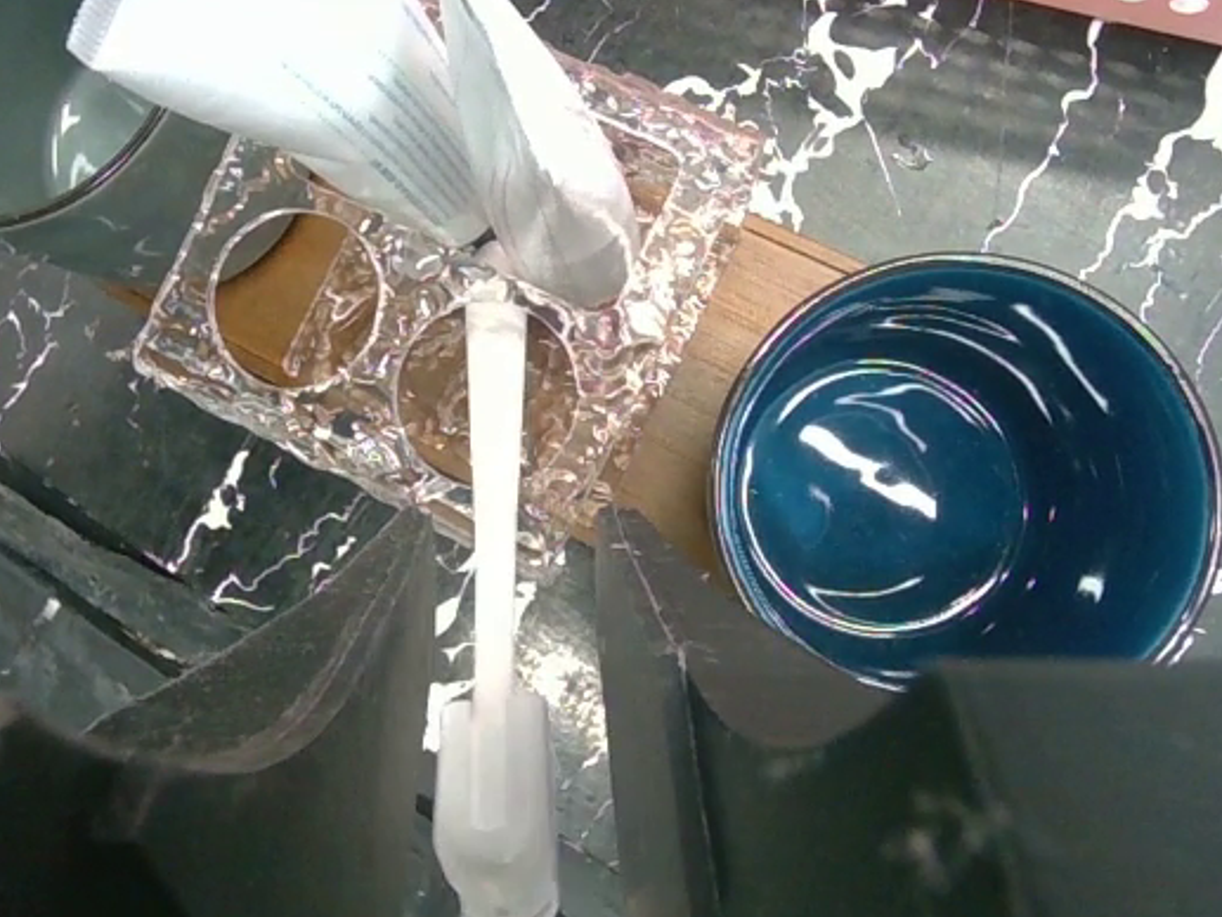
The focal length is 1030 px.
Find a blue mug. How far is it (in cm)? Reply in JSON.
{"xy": [967, 478], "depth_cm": 26.2}
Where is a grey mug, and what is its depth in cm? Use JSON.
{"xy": [29, 164], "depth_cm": 28.7}
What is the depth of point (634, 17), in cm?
31.6
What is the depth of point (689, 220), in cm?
20.0
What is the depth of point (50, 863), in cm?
4.5
